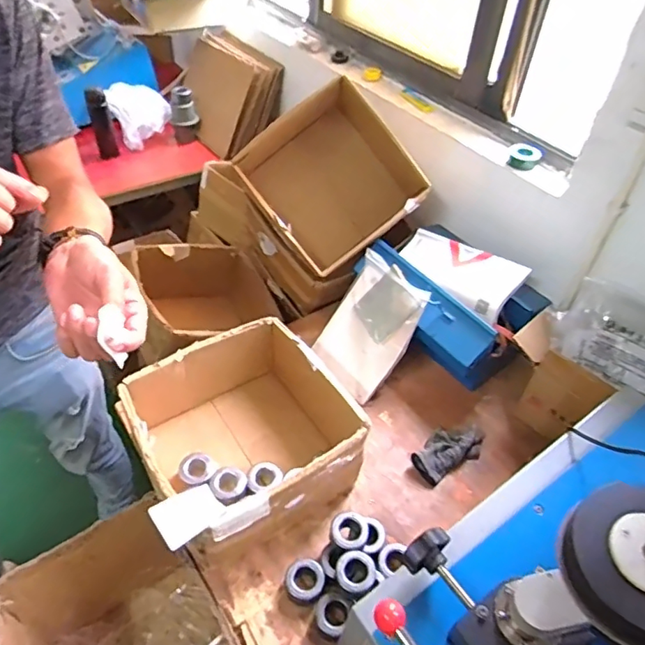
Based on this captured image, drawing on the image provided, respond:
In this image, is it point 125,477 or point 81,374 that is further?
point 125,477

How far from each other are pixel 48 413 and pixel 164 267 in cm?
50.8

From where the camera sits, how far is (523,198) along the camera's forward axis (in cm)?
106.0

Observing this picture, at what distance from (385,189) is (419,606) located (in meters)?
0.838

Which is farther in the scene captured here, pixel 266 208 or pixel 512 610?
pixel 266 208

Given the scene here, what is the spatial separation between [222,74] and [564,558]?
1.610 metres

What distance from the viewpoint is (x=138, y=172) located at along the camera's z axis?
1.648 meters

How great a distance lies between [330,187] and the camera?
1.231 metres

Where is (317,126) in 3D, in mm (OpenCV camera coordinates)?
(-11, -456, 1219)

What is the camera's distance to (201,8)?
1.688 metres

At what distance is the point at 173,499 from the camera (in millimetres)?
744

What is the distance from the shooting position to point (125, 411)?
0.838m

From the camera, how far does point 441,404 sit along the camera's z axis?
1132mm

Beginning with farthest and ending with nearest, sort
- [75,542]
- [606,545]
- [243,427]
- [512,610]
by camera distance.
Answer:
1. [243,427]
2. [75,542]
3. [512,610]
4. [606,545]

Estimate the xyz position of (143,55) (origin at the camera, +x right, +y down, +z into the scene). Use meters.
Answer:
(-0.620, -0.924, 1.813)

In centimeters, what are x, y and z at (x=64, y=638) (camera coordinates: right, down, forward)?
(-49.0, 60.0, 99.5)

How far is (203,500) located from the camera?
0.753 m

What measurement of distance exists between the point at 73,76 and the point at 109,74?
0.113 m

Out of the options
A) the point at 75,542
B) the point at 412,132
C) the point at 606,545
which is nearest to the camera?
the point at 606,545

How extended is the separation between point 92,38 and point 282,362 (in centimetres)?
154.3

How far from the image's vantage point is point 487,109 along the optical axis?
1158mm

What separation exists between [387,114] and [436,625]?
1061 mm

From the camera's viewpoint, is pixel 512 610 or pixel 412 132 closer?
pixel 512 610
